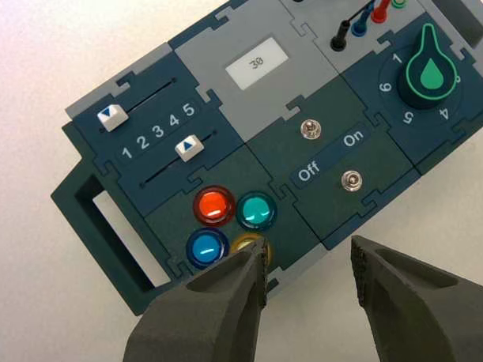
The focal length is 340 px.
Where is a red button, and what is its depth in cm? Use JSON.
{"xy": [215, 201], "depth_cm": 26.5}
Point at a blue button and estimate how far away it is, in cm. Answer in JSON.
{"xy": [208, 241], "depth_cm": 26.1}
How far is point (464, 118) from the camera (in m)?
0.285
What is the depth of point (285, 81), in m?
0.284
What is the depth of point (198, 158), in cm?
27.7
